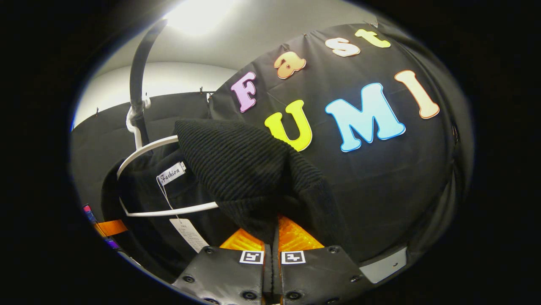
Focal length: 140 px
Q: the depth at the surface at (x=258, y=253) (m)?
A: The surface at (x=258, y=253) sits about 0.061 m away.
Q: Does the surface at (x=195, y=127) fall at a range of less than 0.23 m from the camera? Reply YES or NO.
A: YES
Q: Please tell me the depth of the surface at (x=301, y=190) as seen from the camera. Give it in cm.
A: Around 10.5 cm.
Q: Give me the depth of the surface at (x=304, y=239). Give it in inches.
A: Roughly 3.2 in from the viewpoint.
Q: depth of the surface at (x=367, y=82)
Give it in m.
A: About 0.476 m.
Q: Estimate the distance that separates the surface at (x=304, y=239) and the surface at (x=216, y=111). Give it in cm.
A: Somewhere around 141.4 cm.
